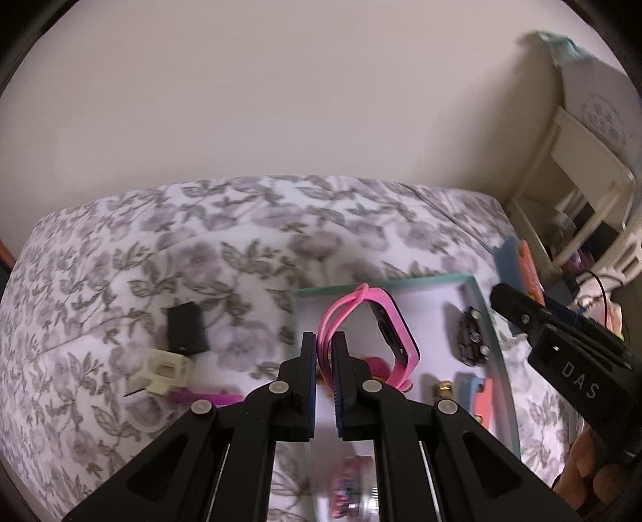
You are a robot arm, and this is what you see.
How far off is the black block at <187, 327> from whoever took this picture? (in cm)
22.9 centimetres or so.
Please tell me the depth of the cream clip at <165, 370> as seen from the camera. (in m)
Close to 0.204 metres.
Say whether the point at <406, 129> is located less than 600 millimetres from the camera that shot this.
yes
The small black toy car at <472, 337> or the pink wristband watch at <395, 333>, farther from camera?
Probably the small black toy car.
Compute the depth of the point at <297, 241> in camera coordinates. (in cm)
Around 32.7 centimetres.
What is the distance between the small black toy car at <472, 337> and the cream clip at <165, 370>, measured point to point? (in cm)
~33.4 centimetres
